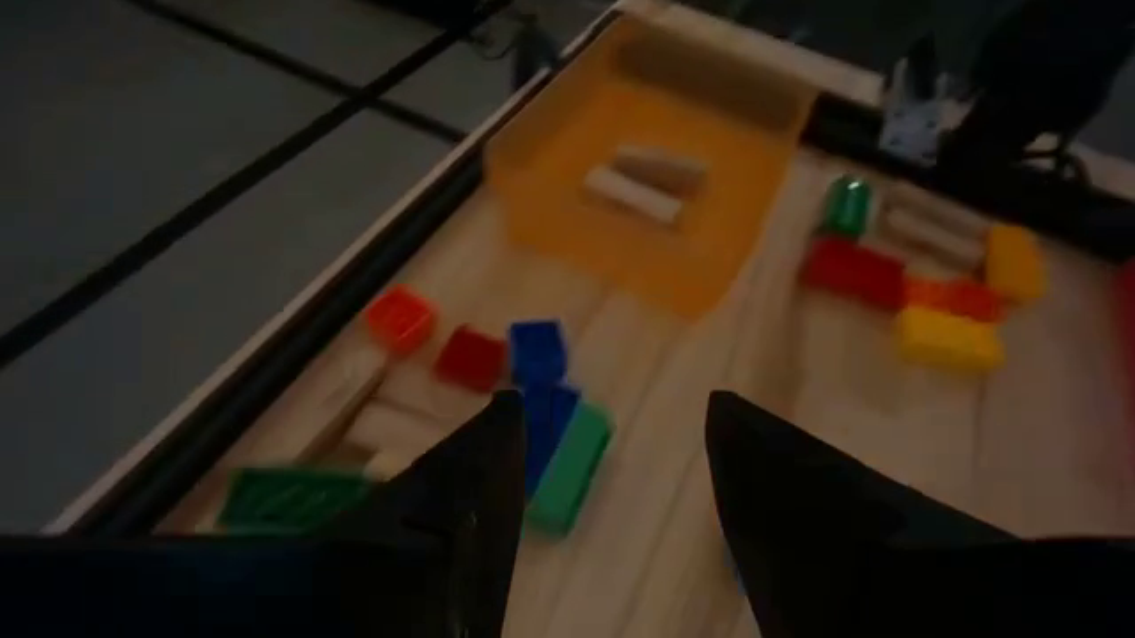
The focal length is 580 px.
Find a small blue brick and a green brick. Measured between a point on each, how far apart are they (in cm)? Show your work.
Small blue brick: pixel (538, 348), depth ≈ 34.1 cm
Green brick: pixel (564, 484), depth ≈ 28.4 cm
Offset across the image ≈ 6.7 cm
Depth offset = 34.1 - 28.4 = 5.7 cm
Total distance = √(offset across the image² + depth offset²) = √(6.7² + 5.7²) = 8.8 cm
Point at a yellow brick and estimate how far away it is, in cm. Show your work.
Pixel: (944, 339)
Edges: (946, 365), (954, 316)
Size in pixels = √((954 - 946)² + (365 - 316)²) = 50 px
Physical size ≈ 3.5 cm
Distance = focal length × physical size / size in pixels = 580 × 3.5 / 50 = 40.6 cm
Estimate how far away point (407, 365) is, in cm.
33.2
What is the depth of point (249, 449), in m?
0.303
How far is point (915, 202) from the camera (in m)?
0.479
